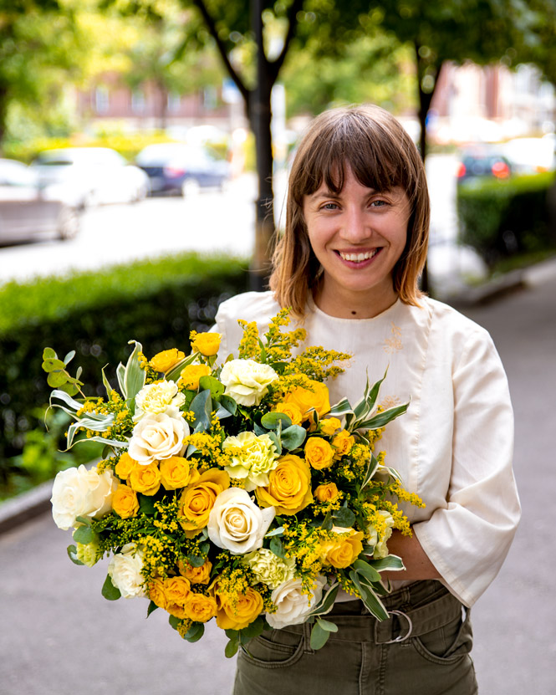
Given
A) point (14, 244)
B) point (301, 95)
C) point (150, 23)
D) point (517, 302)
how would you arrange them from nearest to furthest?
1. point (150, 23)
2. point (517, 302)
3. point (14, 244)
4. point (301, 95)

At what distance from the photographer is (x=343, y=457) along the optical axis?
1.64 meters

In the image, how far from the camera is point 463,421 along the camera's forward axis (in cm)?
180

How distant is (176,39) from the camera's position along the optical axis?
42500 millimetres

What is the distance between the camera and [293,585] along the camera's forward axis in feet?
5.15

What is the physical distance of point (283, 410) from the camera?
1.63 m

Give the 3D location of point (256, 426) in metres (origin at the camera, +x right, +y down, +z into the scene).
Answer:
(-0.04, 0.15, 1.65)

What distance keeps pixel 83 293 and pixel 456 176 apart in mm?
20614

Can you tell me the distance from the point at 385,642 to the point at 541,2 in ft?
26.9

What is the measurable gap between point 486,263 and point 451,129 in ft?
134

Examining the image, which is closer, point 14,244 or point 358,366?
point 358,366

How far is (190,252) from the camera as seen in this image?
8.01 metres

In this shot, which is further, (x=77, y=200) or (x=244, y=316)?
(x=77, y=200)

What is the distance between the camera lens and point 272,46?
22.4m

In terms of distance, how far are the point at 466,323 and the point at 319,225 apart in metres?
0.38

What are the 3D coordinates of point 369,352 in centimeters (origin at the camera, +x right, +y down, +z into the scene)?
(20, 1, 189)

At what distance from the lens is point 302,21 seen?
852 cm

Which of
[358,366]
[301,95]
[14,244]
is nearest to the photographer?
[358,366]

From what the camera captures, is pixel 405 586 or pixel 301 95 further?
pixel 301 95

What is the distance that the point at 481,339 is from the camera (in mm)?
1845

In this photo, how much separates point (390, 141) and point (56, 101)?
128 feet

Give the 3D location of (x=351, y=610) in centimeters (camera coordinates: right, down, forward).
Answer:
(15, 55, 182)

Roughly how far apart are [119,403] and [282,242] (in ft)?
1.95
